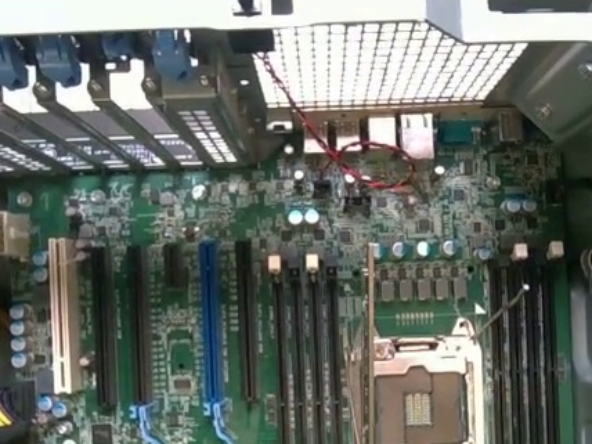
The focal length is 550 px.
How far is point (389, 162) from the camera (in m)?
0.32
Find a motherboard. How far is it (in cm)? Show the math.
Location: (195, 329)
Edges: (38, 398), (568, 335)
Size in the image = sqrt((568 - 38)**2 + (398 - 335)**2) = 534 px
Physical size ~ 30.9 cm
Depth = focal length * physical size / size in the image = 550 * 30.9 / 534 = 31.8 cm
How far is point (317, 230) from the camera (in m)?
0.32
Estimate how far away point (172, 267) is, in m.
0.31
